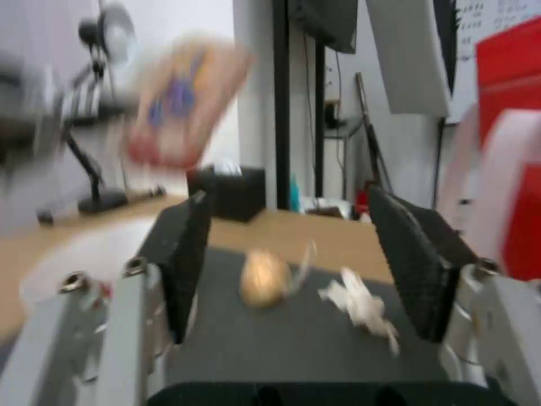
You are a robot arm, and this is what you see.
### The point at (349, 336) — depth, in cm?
approx. 39.7cm

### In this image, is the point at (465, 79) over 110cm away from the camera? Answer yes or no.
yes

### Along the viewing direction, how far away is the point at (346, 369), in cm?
approx. 35.1cm

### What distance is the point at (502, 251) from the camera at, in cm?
approx. 18.0cm

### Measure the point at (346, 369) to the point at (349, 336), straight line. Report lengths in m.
approx. 0.051m

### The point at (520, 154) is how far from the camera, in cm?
approx. 15.7cm

